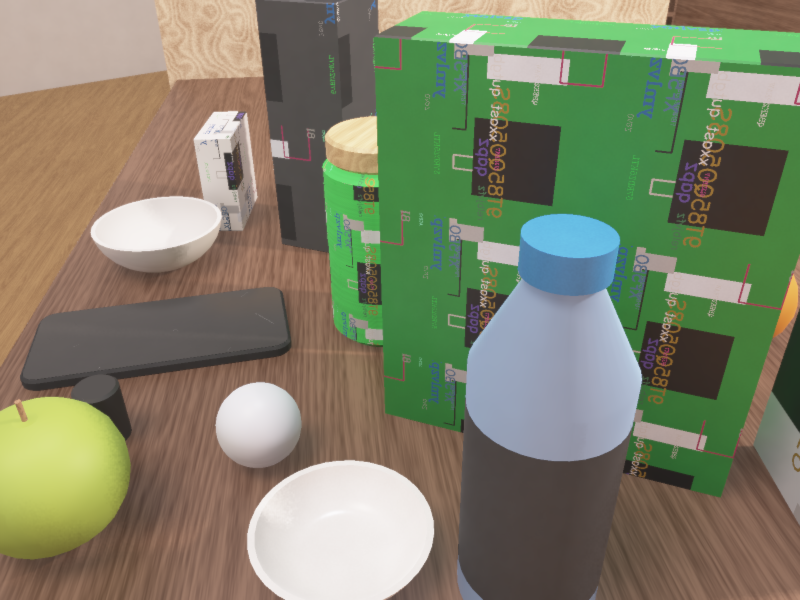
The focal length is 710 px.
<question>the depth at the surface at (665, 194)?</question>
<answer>~0.281 m</answer>
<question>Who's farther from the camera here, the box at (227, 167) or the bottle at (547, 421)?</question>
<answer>the box</answer>
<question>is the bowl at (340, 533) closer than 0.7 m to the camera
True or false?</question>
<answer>true</answer>
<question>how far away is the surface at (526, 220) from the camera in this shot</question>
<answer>~0.308 m</answer>
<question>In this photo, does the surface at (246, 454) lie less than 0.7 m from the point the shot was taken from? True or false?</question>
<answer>true</answer>
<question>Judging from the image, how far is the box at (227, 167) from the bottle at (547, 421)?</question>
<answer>~0.418 m</answer>
